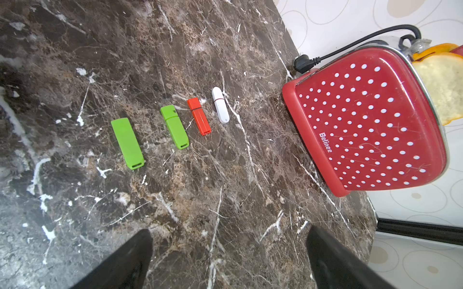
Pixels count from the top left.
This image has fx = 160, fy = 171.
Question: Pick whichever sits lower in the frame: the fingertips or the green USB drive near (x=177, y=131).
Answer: The fingertips are lower in the frame.

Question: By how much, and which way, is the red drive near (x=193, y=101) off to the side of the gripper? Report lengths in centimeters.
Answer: Roughly 5.9 cm to the left for the red drive near (x=193, y=101).

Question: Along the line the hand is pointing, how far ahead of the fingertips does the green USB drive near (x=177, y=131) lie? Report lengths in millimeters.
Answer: The green USB drive near (x=177, y=131): 143 mm.

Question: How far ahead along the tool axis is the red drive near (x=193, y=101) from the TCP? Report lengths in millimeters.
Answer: The red drive near (x=193, y=101): 185 mm.

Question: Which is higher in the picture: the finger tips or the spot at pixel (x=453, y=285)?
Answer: The finger tips are higher in the picture.

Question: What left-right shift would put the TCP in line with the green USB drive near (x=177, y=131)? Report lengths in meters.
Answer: Maybe 0.076 m to the left.

